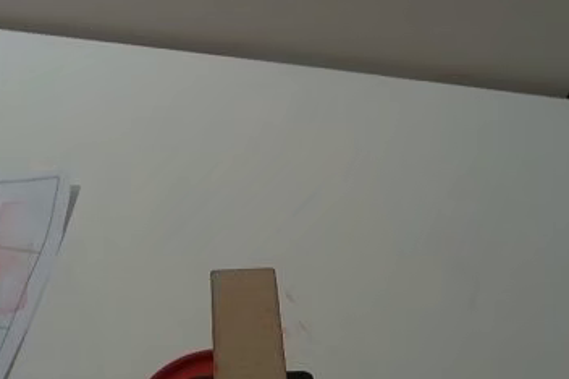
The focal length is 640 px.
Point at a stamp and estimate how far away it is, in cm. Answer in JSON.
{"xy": [248, 363], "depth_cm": 16.4}
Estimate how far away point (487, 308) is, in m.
0.264
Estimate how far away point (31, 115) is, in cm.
32.8
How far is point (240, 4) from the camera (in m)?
0.347
